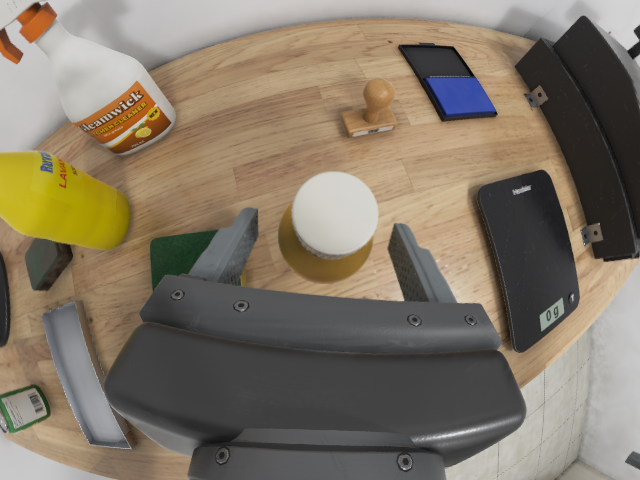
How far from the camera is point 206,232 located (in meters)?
0.23

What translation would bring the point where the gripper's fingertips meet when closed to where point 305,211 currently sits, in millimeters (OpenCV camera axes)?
(-8, -3, -71)

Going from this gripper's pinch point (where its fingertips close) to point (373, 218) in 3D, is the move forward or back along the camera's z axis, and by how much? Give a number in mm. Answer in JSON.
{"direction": "back", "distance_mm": 71}

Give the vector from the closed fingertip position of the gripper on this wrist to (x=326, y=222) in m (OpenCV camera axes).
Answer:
(-0.001, 0.001, -0.072)

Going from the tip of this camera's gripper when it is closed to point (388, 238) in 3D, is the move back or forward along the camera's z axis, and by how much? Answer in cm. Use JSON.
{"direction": "forward", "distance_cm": 10.4}

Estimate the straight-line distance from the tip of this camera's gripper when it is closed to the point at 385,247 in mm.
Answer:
122

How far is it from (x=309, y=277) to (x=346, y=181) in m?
0.06

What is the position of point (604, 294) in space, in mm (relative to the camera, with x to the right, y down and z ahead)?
(540, 103, 273)

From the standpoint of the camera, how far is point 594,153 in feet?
0.76

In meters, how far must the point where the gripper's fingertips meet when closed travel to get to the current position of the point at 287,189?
0.12

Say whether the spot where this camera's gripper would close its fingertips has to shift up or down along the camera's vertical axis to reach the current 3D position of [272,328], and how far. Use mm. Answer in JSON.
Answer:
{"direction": "down", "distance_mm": 30}

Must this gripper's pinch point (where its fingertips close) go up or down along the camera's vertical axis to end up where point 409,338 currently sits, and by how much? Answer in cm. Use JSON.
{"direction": "down", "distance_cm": 3.4}

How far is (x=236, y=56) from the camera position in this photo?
0.30 metres

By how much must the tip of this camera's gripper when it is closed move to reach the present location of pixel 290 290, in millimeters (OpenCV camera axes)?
(-33, 57, 92)

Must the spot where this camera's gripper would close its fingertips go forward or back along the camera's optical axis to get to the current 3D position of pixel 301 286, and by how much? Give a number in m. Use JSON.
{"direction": "forward", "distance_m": 0.093}

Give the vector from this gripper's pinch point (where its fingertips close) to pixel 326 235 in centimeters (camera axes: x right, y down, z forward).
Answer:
(-0.1, 0.5, -7.2)

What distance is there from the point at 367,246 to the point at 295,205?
5.6 centimetres

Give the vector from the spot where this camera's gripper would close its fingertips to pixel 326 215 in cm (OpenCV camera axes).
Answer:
(-0.1, -0.2, -7.1)

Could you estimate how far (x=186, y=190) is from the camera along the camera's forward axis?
26.6 centimetres

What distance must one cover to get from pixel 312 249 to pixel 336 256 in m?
0.01
